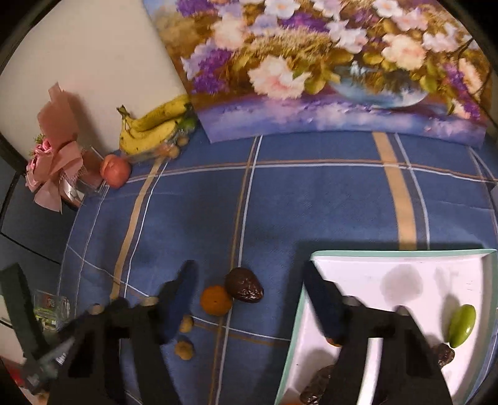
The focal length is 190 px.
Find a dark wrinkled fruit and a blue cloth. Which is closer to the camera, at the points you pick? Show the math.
Dark wrinkled fruit: pixel (242, 284), depth: about 18.8 cm
Blue cloth: pixel (260, 203), depth: about 24.7 cm
Depths: 18.8 < 24.7
Closer: dark wrinkled fruit
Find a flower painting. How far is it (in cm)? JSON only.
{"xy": [258, 66], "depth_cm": 21.0}
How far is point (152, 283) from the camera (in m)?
0.251
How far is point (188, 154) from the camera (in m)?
0.353
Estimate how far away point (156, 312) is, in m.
0.069
